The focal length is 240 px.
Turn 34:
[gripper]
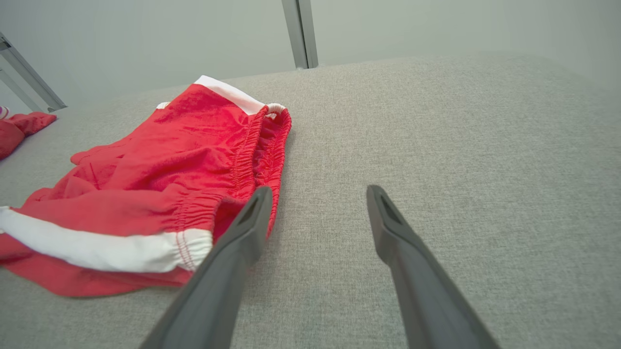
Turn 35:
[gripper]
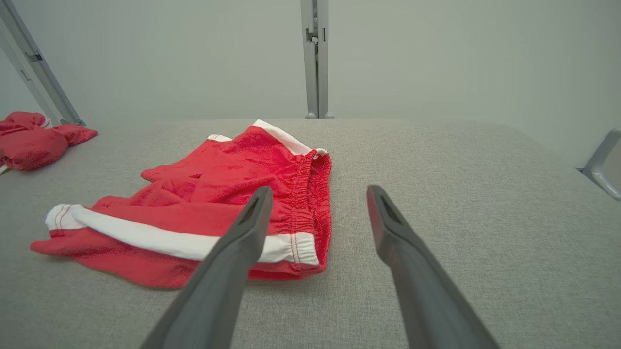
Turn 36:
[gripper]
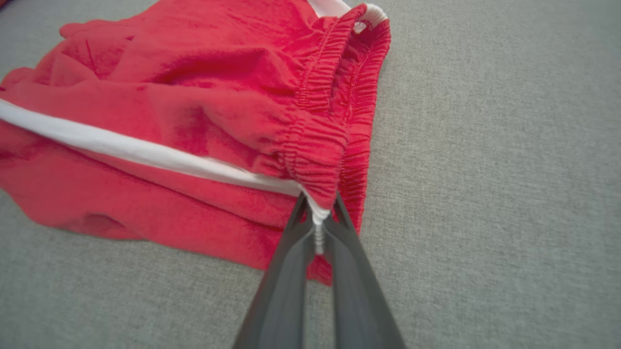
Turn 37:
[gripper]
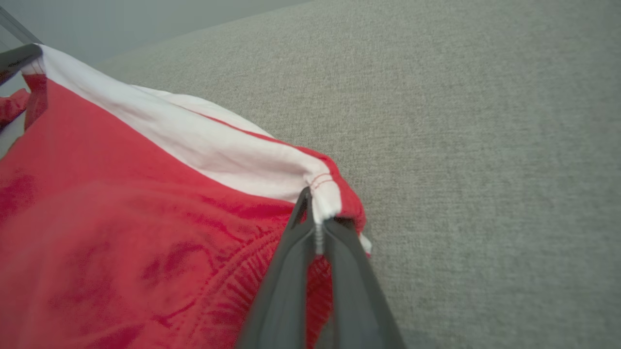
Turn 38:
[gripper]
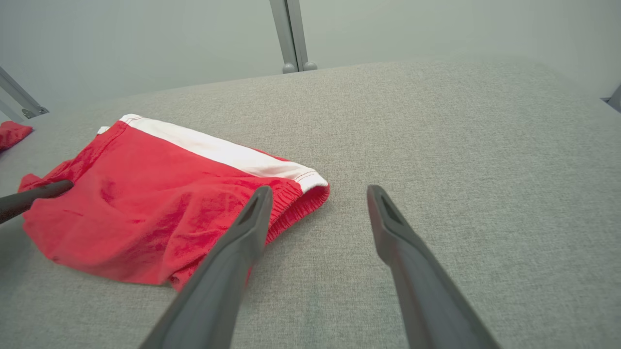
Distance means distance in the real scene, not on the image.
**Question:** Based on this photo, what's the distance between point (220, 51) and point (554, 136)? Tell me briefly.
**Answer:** That's roughly 0.782m.

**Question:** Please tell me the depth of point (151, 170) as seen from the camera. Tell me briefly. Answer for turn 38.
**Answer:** It's roughly 0.248m from the lens.

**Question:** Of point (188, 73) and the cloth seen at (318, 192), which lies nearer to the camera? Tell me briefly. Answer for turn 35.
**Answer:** The closer one is the cloth seen at (318, 192).

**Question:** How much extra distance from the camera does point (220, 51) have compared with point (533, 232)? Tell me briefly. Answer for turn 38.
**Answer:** Around 0.537m, I think.

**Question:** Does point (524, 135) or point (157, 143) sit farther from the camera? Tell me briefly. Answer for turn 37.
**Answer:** It would be point (157, 143).

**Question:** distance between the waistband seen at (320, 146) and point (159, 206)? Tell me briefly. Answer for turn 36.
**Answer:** They're about 0.093m apart.

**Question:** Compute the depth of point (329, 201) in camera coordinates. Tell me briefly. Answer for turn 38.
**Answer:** Close to 0.212m.

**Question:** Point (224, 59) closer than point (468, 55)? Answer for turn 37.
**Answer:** Nope.

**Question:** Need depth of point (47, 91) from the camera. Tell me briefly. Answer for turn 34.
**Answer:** The depth is 0.871m.

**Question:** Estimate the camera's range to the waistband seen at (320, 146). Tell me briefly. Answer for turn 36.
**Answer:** The depth is 0.088m.

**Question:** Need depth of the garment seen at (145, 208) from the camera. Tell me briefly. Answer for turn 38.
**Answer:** The depth is 0.197m.

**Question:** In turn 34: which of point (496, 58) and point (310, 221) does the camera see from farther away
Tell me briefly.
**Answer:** Point (496, 58), by depth.

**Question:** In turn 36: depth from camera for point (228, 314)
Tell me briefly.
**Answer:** Point (228, 314) sits about 0.110m away.

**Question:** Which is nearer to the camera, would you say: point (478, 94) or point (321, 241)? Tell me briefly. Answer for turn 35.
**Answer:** Going with point (321, 241).

